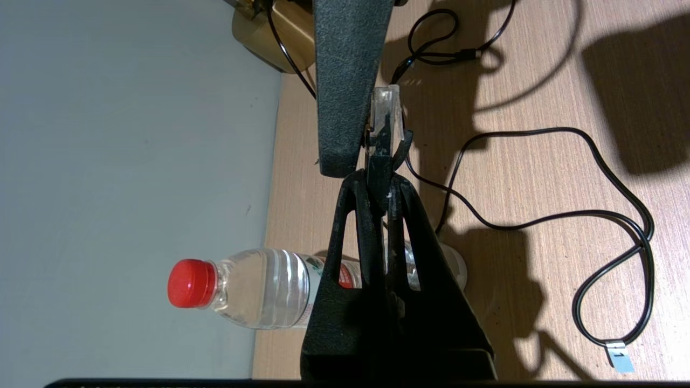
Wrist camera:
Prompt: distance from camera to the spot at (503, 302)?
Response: 29.8 cm

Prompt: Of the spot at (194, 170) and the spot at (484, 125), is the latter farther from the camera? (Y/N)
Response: N

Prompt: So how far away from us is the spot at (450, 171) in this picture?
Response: 36.1 cm

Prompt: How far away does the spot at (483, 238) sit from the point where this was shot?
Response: 32.2 cm

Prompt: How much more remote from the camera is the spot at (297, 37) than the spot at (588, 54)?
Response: 24.5 cm

